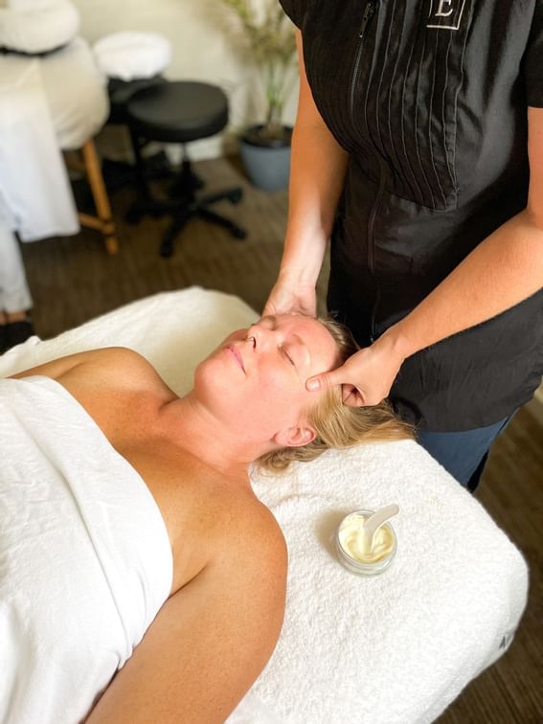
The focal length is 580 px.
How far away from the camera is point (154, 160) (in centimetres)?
344

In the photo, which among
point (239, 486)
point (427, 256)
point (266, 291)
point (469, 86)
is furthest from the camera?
point (266, 291)

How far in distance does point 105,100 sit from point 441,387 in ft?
6.90

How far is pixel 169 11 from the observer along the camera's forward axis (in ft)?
9.98

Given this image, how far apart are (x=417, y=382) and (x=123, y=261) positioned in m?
2.07

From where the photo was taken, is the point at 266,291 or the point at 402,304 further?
the point at 266,291

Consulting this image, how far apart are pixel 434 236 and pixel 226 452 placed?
1.96 feet

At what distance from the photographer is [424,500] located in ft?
3.91

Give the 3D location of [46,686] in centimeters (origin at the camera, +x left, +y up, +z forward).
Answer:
(33, -47, 83)

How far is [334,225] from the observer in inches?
48.1

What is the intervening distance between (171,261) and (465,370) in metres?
2.04

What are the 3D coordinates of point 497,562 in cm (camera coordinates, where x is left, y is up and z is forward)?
(-44, -39, 111)

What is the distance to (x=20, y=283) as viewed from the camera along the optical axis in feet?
7.51

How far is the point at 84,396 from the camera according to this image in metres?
1.18

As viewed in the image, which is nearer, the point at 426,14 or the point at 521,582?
the point at 426,14

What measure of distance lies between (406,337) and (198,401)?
1.50 ft

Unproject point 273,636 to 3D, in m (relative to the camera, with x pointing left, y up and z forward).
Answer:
(0.00, -0.45, 0.95)

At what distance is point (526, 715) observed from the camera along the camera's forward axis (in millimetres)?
1400

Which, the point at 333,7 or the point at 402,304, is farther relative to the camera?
the point at 402,304

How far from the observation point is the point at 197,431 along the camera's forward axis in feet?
3.91

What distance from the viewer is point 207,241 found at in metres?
2.98

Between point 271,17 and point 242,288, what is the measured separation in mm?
1559

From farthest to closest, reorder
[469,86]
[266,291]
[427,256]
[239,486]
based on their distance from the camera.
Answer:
[266,291], [239,486], [427,256], [469,86]
